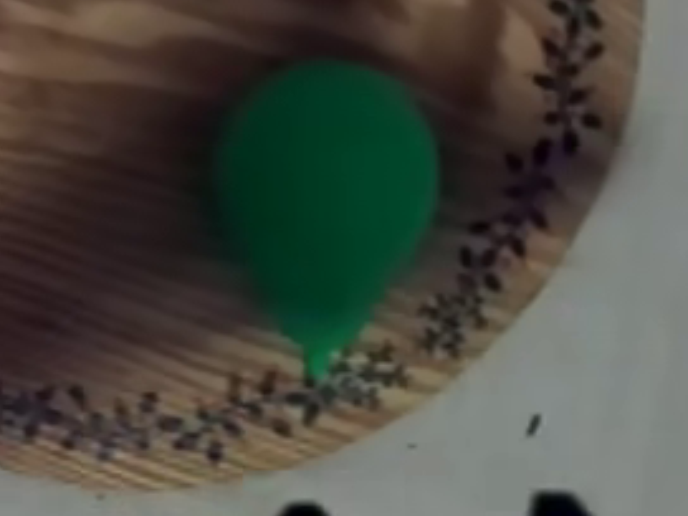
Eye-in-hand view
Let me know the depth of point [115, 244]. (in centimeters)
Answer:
approx. 29.0 centimeters
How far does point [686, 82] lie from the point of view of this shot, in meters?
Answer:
approx. 0.308 meters
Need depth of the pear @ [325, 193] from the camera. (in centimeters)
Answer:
approx. 24.7 centimeters
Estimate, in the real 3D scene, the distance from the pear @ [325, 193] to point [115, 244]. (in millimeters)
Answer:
approx. 78 millimeters
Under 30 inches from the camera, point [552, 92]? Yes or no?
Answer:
yes
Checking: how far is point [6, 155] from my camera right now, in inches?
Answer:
approx. 11.0 inches
